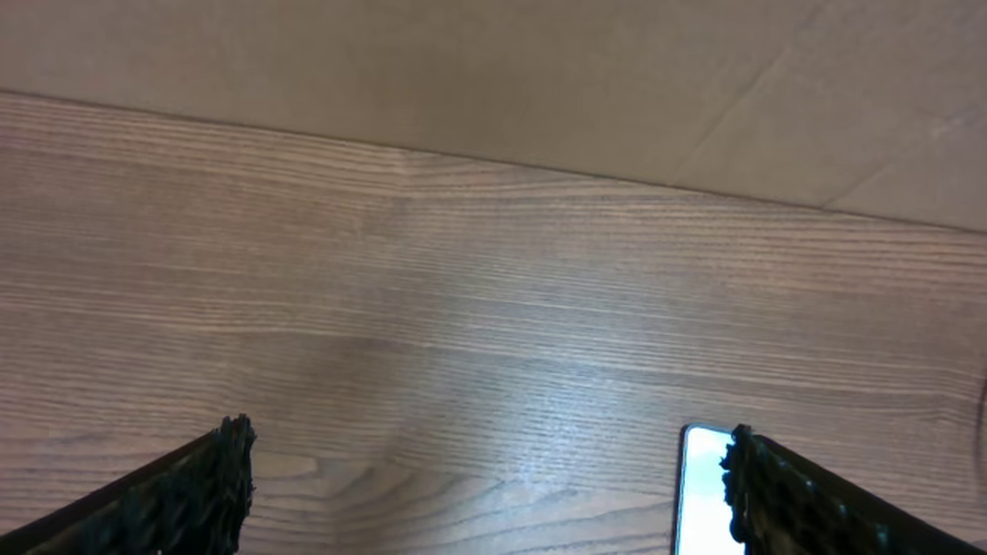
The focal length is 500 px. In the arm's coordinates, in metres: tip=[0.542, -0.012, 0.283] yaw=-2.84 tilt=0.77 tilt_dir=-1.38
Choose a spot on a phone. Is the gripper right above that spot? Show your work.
Phone: at (702, 486)
Going straight down, the gripper lands at: (450, 444)
Gap right in the image ~ 0.185 m
Gap up in the image ~ -0.028 m
Image right, in the arm's axes = (cos(yaw), sin(yaw)) = (cos(-2.84), sin(-2.84)) = (-0.955, -0.297)
Image up, in the arm's axes = (-sin(yaw), cos(yaw)) = (0.297, -0.955)
Move = gap right * image right + gap up * image up = 0.185 * (-0.955, -0.297) + (-0.028) * (0.297, -0.955) = (-0.185, -0.028) m
New position = tip + move = (0.542, -0.012) + (-0.185, -0.028) = (0.357, -0.040) m
Distance to move = sqrt((-0.185)**2 + (-0.028)**2) = 0.187 m
Lined up (within 0.02 m)? 0.187 >= 0.02, so no
